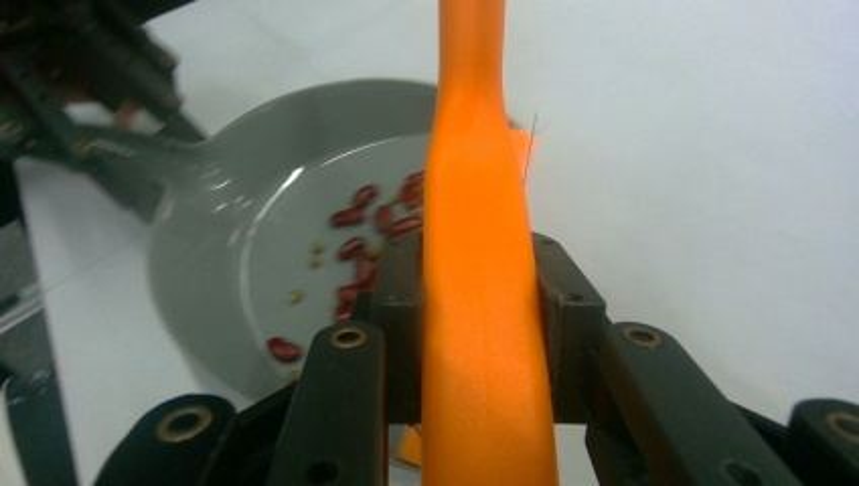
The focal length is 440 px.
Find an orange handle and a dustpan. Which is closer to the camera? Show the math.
Orange handle: at (483, 252), depth ≈ 9.0 cm
Dustpan: at (223, 274), depth ≈ 21.6 cm
Compare the depths: 9.0 < 21.6
Closer to the camera: orange handle
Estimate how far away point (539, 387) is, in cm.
7.5
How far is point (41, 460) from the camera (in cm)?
18.3
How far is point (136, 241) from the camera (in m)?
0.242
